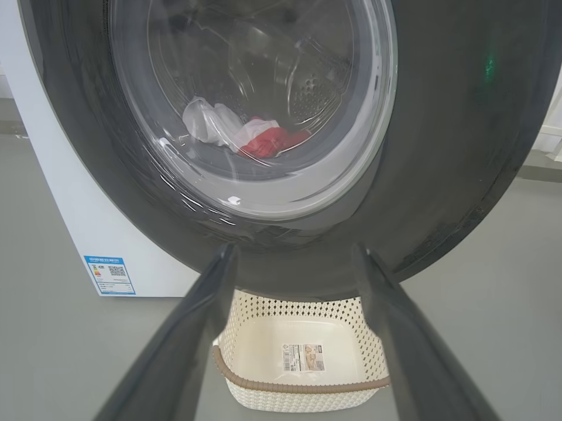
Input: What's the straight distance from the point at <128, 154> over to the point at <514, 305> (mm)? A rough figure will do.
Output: 929
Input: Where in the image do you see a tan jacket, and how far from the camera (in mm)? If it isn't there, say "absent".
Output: absent
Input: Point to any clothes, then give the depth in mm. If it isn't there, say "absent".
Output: <266, 141>, 495 millimetres
